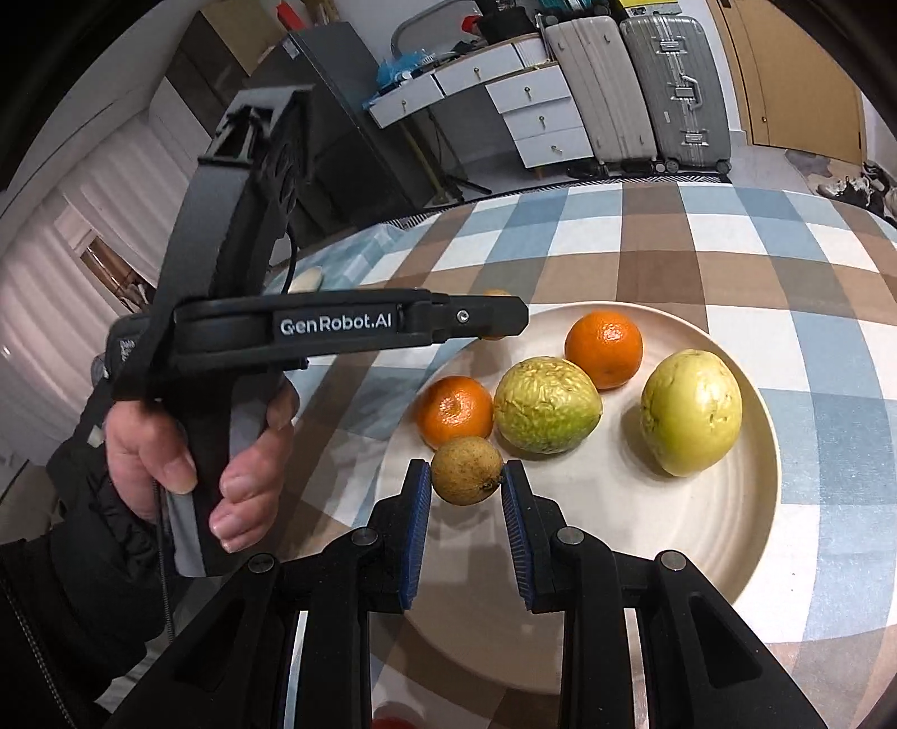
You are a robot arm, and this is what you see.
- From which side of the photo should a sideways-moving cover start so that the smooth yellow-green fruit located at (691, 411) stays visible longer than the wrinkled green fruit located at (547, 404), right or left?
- Left
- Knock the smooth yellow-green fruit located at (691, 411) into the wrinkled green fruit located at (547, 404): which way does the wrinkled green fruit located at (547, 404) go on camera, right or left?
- Left
